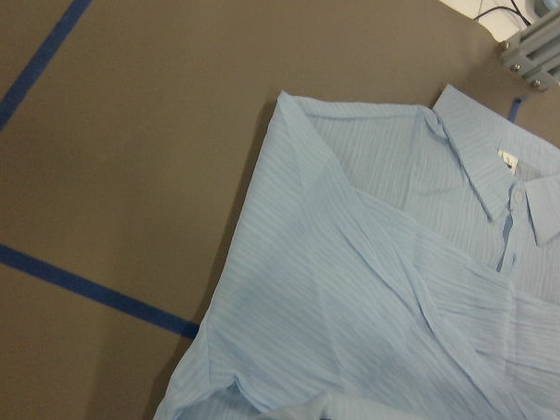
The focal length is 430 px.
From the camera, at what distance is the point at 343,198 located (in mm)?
355

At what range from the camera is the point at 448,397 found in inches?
13.50

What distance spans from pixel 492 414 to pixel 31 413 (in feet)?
1.126

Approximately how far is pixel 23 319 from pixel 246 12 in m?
0.284

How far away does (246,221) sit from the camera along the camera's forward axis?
31.7cm

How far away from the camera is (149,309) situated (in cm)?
27.8

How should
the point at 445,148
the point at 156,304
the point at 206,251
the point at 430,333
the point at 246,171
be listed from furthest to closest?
the point at 445,148
the point at 430,333
the point at 246,171
the point at 206,251
the point at 156,304

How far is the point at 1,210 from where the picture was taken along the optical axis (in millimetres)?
260

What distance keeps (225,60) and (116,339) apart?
0.222m

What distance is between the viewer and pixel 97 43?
12.11 inches

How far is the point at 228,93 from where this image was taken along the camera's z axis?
0.338m

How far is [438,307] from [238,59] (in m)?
0.267

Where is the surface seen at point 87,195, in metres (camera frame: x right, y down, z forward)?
(-0.126, -0.009, 0.280)

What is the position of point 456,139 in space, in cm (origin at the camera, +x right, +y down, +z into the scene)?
(17.1, -6.8, 41.5)

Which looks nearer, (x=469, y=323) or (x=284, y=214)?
(x=284, y=214)

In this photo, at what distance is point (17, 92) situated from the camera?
279 mm

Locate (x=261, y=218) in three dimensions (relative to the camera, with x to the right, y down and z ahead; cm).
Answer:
(-1.4, 0.7, 32.2)

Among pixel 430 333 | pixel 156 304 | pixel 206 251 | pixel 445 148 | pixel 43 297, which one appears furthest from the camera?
pixel 445 148

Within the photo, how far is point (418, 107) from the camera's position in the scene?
0.409 meters

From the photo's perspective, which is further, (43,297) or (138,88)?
(138,88)

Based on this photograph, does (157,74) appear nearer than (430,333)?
Yes

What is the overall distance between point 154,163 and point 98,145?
3.8cm

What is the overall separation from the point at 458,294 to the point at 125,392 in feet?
0.913
